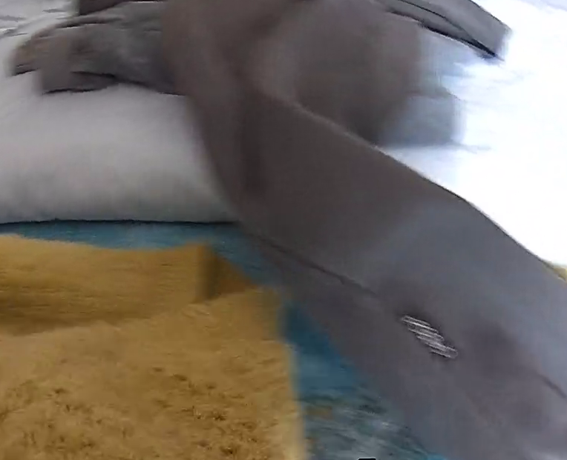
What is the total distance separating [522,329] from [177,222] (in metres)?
0.213

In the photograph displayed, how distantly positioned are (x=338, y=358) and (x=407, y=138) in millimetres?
130

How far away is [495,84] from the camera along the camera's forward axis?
33.7 cm

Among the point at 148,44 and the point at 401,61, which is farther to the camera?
the point at 148,44

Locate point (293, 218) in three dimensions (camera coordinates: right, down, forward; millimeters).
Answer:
(4, -5, 187)

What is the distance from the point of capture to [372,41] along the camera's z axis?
260mm

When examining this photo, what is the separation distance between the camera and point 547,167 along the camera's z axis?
27.3 centimetres

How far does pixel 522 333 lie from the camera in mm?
165

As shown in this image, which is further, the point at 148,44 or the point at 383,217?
the point at 148,44

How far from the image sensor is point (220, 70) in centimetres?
24.5

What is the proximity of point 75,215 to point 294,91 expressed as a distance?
0.565ft

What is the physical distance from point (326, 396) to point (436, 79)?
0.673 feet

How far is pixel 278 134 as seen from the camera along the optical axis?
0.620 feet

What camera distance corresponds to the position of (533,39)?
42.9 cm

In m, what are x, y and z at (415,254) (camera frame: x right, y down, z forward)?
(0.052, 0.008, 0.176)

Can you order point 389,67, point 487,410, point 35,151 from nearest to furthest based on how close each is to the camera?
point 487,410
point 389,67
point 35,151

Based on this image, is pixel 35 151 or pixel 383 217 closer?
pixel 383 217

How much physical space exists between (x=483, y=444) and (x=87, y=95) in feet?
1.168

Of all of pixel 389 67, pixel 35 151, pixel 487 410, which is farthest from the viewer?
pixel 35 151

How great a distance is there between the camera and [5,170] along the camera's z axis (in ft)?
0.935

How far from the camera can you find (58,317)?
182 millimetres

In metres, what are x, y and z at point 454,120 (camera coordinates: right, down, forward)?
(0.101, -0.071, 0.259)

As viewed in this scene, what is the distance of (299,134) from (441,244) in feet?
0.234
